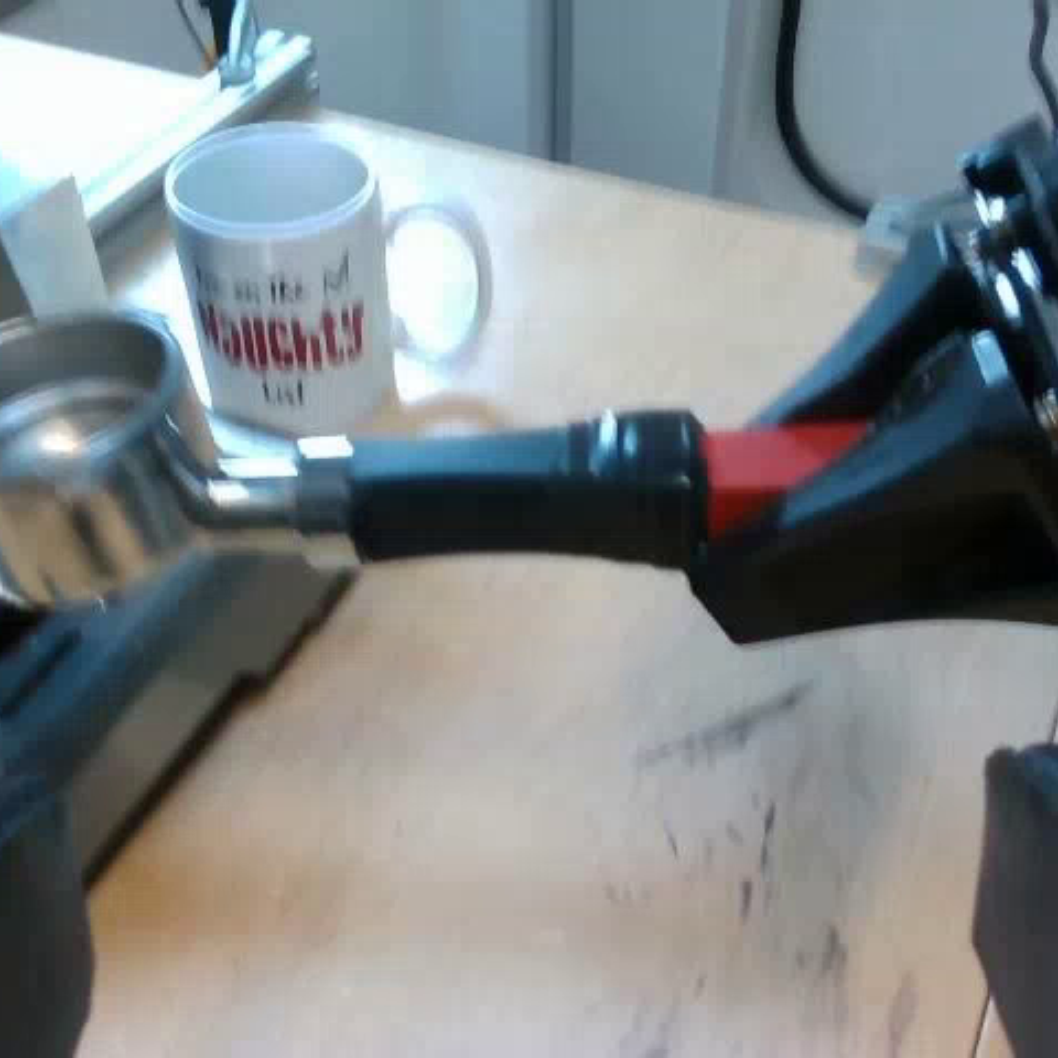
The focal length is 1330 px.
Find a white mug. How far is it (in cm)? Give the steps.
Position in the image: (285, 232)
Opposite edges: (191, 301), (481, 236)
Span in pixels = √((481 − 191)² + (301 − 236)²) = 297 px
Actual span ≈ 11.7 cm
Depth = focal length × actual span ÷ span in pixels = 1330 × 11.7 ÷ 297 = 52.4 cm
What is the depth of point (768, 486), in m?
0.25
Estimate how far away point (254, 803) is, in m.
0.43
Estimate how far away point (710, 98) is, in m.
1.39
